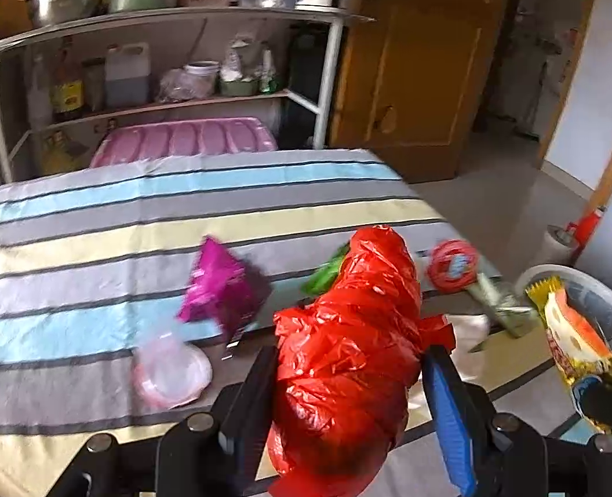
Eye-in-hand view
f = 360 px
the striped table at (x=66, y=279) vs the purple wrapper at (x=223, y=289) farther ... The striped table.
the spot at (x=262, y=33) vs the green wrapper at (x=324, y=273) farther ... The spot at (x=262, y=33).
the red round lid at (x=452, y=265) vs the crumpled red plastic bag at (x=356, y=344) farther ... The red round lid.
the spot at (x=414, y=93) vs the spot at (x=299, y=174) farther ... The spot at (x=414, y=93).
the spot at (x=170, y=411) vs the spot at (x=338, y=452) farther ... The spot at (x=170, y=411).
